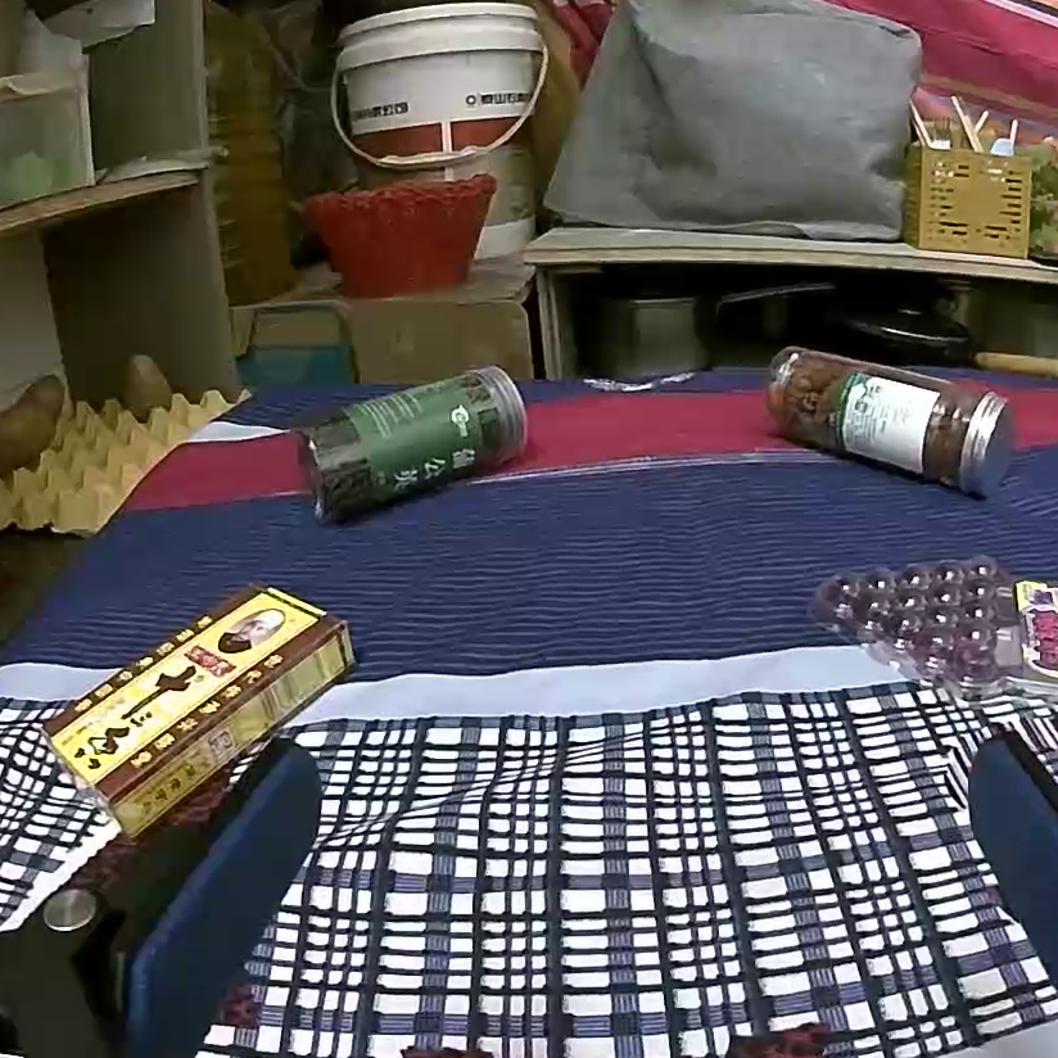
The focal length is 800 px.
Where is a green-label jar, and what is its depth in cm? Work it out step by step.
Position in the image: (379, 451)
Edges: (397, 392), (429, 485)
Size in pixels = sqrt((429 - 397)^2 + (485 - 392)^2) = 98 px
True size: about 5.5 cm
Depth = focal length * true size / size in pixels = 800 * 5.5 / 98 = 44.9 cm
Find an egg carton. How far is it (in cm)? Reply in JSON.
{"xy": [100, 456], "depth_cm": 66.7}
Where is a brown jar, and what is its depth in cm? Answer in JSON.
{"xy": [928, 426], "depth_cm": 41.3}
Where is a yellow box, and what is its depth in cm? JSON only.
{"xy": [963, 200], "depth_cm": 86.6}
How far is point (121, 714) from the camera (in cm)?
23.7
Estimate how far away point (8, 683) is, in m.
0.267
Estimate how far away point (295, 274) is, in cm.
100.3
